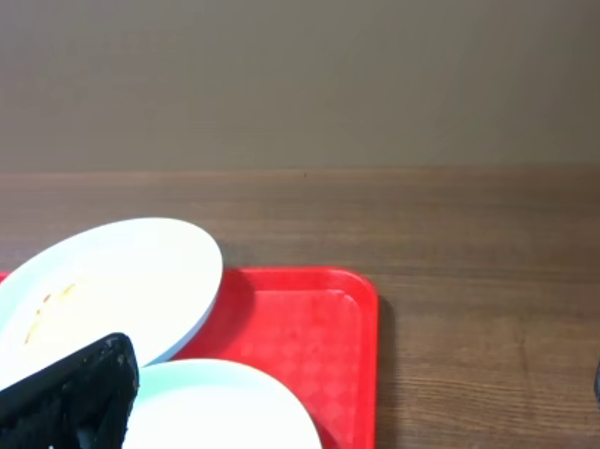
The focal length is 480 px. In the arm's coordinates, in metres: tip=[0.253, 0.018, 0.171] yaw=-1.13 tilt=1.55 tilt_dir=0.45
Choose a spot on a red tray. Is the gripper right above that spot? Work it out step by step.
Red tray: at (327, 316)
Going straight down, the gripper lands: below the picture
Gap right in the picture: about -0.043 m
Gap up in the picture: about 0.216 m
Picture right, in the arm's axes = (cos(yaw), sin(yaw)) = (cos(-1.13), sin(-1.13)) = (0.427, -0.904)
Picture up, in the arm's axes = (-sin(yaw), cos(yaw)) = (0.904, 0.427)
Move = gap right * picture right + gap up * picture up = -0.043 * (0.427, -0.904) + 0.216 * (0.904, 0.427) = (0.177, 0.131) m
Target = tip + move = (0.253, 0.018) + (0.177, 0.131) = (0.430, 0.149) m
Distance to move = sqrt(0.177^2 + 0.131^2) = 0.220 m
Lined up (within 0.02 m)? 0.220 >= 0.02, so no
